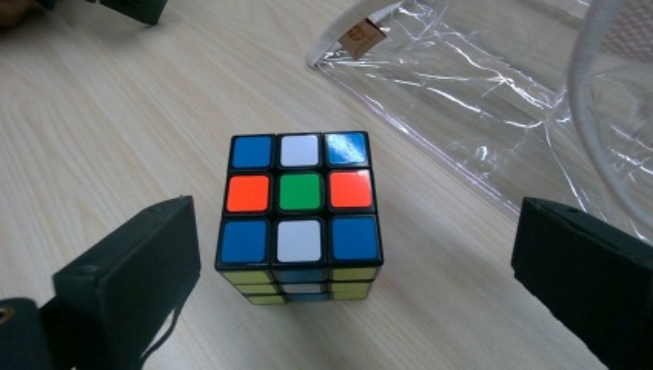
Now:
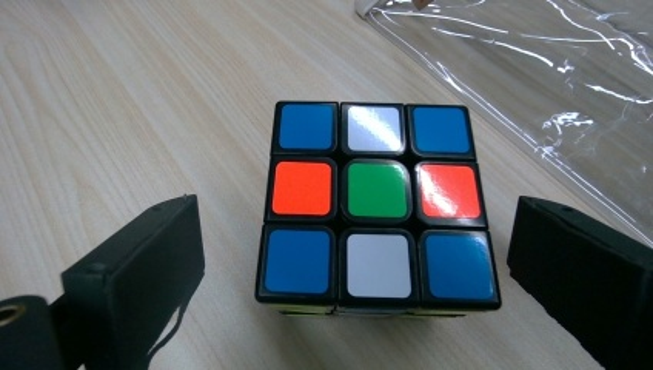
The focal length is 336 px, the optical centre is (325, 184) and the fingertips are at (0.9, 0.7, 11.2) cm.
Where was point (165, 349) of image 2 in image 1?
[158, 350]
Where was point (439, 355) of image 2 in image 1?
[374, 327]
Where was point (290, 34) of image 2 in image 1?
[254, 84]
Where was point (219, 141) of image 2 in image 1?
[197, 171]
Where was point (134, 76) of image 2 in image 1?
[127, 124]
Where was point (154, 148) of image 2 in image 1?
[144, 180]
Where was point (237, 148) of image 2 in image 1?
[212, 176]
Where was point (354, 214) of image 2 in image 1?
[283, 208]
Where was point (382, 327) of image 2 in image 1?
[329, 309]
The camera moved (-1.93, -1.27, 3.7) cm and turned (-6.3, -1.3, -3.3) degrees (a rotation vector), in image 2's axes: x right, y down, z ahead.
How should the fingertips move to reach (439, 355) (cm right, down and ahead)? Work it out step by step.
Same point in image 1: (374, 327)
Lens distortion: small
With the camera's turn undone = (374, 327) rotated by (6.3, 1.3, 3.3) degrees = (373, 288)
Parallax in y = 288 - 355 = -67 px
Pixels from centre = 288 - 184 = 104 px
Depth = (focal length * move down - pixels from centre * move ahead) / parallax = (336 * (-1.27) - 104 * 3.7) / (-67) = (-426.72 - 384.8) / (-67) = -811.52 / (-67) = 12.1 cm
Right of the camera = (x - centre x) * depth / focal length = (439 - 325) * 12.1 / 336 = 4.1 cm
Down from the camera = (y - centre y) * depth / focal length = (355 - 184) * 12.1 / 336 = 6.2 cm
From the fingertips = (right, down, depth) - fingertips = (4.1, 6.2, 12.1) - (0.9, 0.7, 11.2) = (3.2, 5.5, 0.9) cm
Would the fingertips close on that exact spot? no
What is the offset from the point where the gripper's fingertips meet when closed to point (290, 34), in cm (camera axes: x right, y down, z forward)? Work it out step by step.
Same point in image 1: (254, 84)
Lens distortion: small
With the camera's turn undone = (254, 84) rotated by (6.3, 1.3, 3.3) degrees = (266, 39)
Parallax in x = 266 - 290 = -24 px
Pixels from centre = 266 - 325 = -59 px
Depth = (focal length * move right - pixels from centre * move ahead) / parallax = (336 * (-1.93) - (-59) * 3.7) / (-24) = (-648.48 - (-218.3)) / (-24) = -430.18 / (-24) = 17.9 cm
Right of the camera = (x - centre x) * depth / focal length = (290 - 325) * 17.9 / 336 = -1.9 cm
Down from the camera = (y - centre y) * depth / focal length = (34 - 184) * 17.9 / 336 = -8.0 cm
From the fingertips = (right, down, depth) - fingertips = (-1.9, -8.0, 17.9) - (0.9, 0.7, 11.2) = (-2.8, -8.7, 6.7) cm
Would the fingertips close on that exact spot? no
